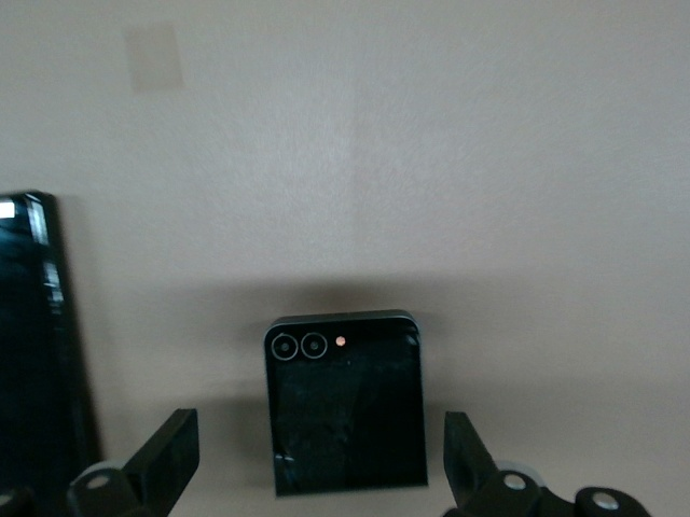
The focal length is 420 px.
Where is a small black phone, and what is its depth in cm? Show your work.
Location: (343, 372)
Opposite edges: (340, 314), (352, 489)
Size in the image = sqrt((352 - 340)^2 + (489 - 314)^2) = 175 px
True size: about 8.0 cm
Distance from the camera = focal length * true size / size in the image = 420 * 8.0 / 175 = 19.2 cm
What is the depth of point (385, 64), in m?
0.20
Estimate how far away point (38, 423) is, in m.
0.20
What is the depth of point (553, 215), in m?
0.20
